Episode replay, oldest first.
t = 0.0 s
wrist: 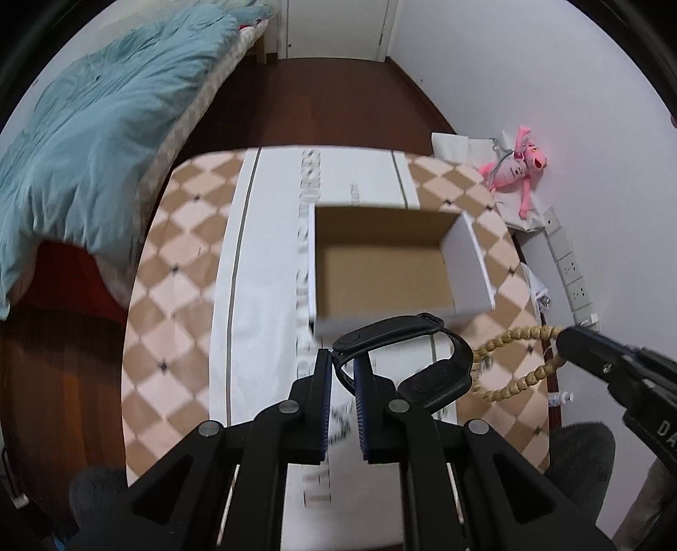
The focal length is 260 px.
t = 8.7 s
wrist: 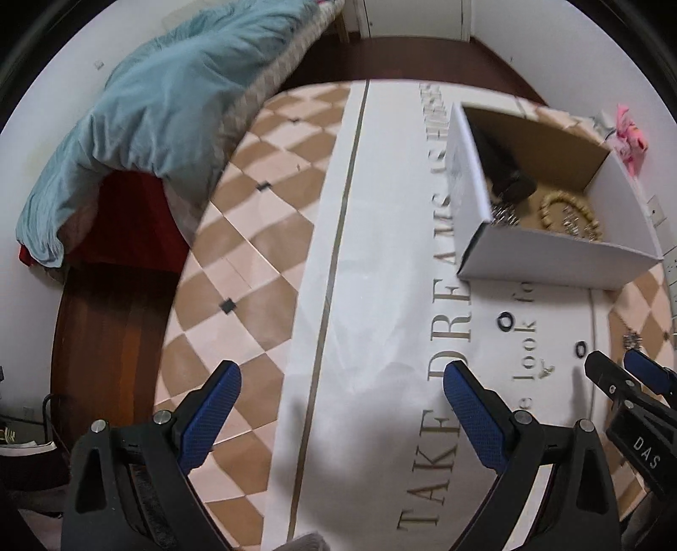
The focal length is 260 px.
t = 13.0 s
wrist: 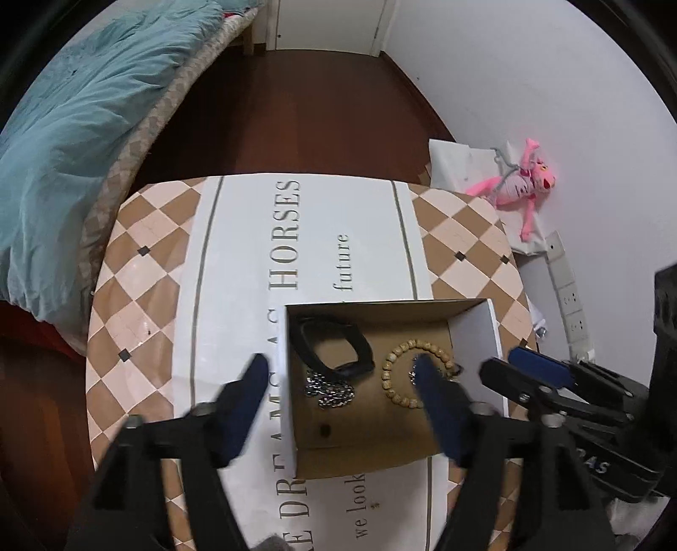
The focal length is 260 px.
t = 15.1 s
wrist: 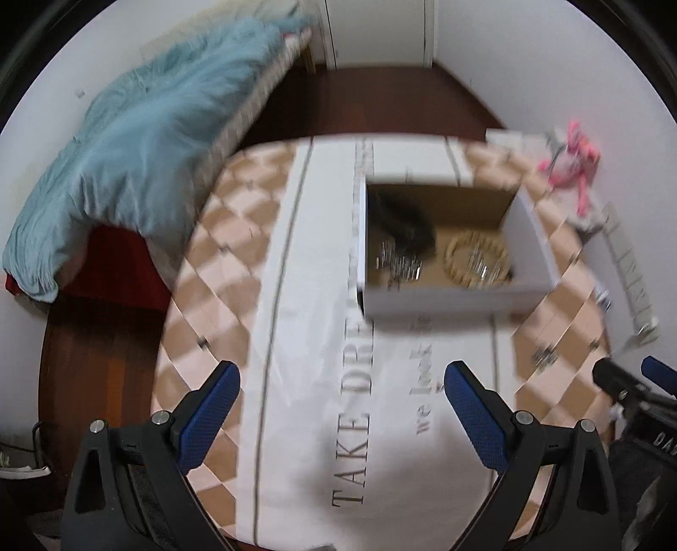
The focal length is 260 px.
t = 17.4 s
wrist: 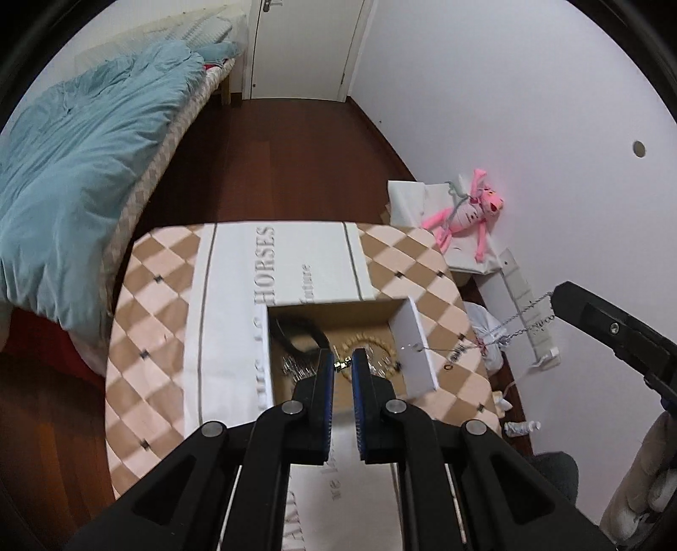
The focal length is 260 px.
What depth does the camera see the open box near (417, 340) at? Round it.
roughly 30 cm
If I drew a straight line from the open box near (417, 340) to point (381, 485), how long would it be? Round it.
roughly 19 cm
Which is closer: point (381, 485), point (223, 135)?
point (381, 485)
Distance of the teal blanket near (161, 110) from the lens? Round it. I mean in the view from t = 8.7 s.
roughly 21 cm
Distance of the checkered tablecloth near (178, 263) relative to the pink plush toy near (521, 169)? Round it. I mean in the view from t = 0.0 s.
roughly 98 cm
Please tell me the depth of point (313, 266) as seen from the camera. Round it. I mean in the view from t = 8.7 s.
roughly 20 cm
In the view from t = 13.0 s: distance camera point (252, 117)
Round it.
roughly 98 cm
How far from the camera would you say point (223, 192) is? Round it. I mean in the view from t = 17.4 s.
roughly 106 cm
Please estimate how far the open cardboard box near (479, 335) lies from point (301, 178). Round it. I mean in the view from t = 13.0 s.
roughly 27 cm
